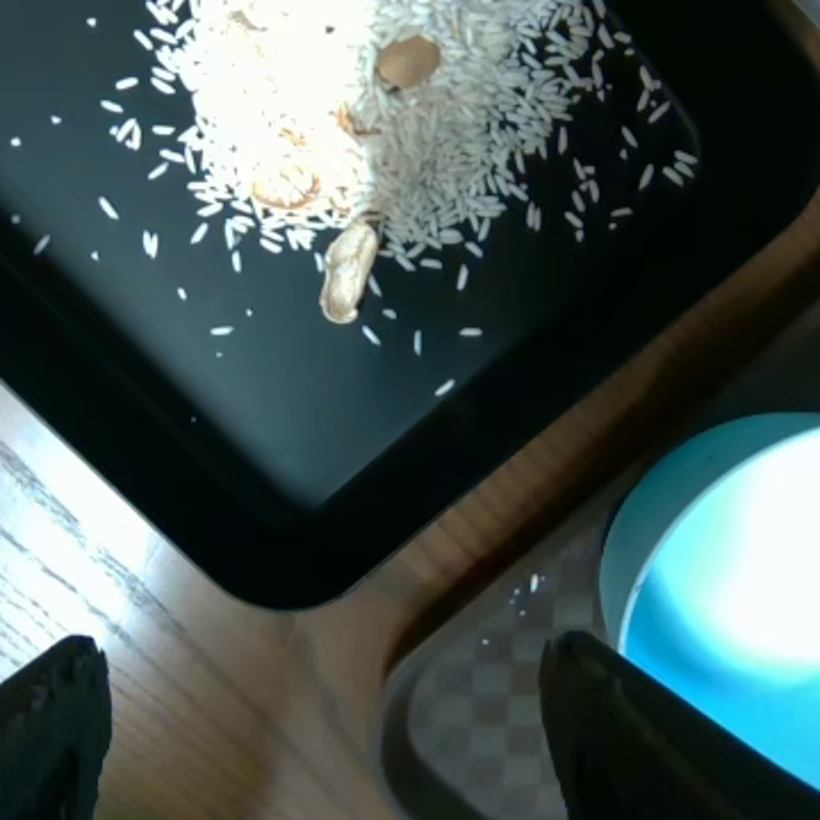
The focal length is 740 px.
Is the gap between the fingertips and the black tray at (285,452) smaller than 10 inches? -> yes
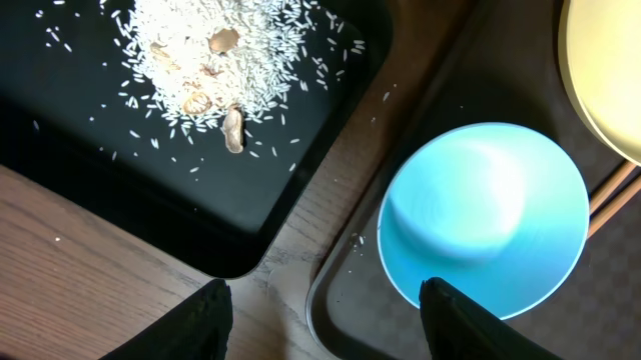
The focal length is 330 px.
Is the gap between the fingertips and the yellow plate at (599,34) smaller than 4.2 inches? -> no
